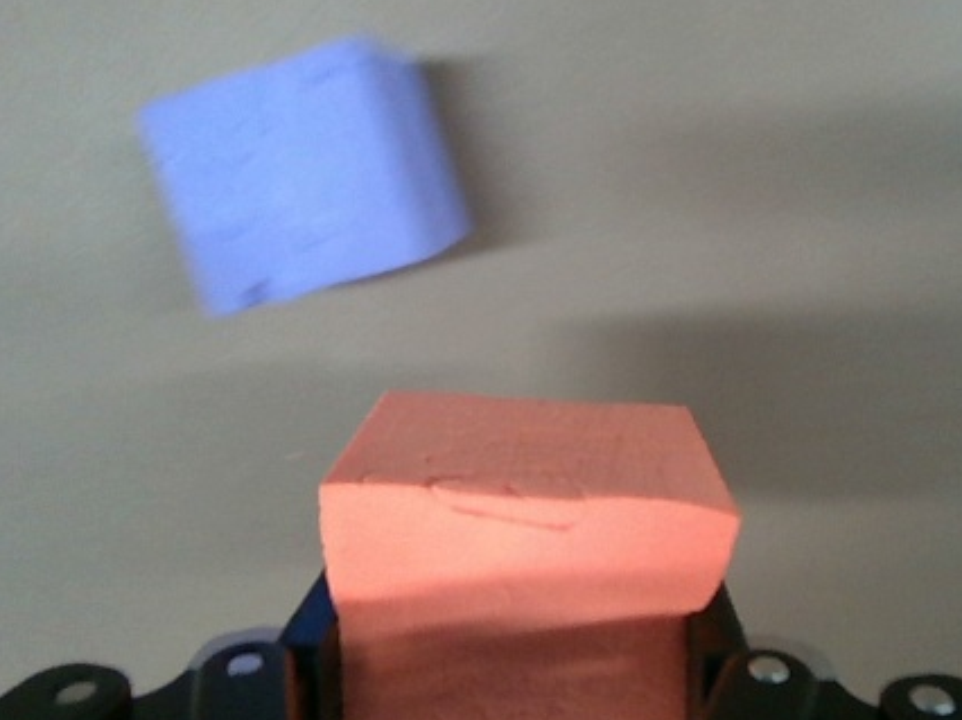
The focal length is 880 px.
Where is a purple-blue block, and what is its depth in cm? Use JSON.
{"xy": [305, 168], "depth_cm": 22.8}
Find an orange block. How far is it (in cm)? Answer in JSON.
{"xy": [520, 549], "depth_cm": 12.8}
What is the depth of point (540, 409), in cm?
16.4
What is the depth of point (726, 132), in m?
0.275
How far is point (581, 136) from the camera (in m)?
0.278
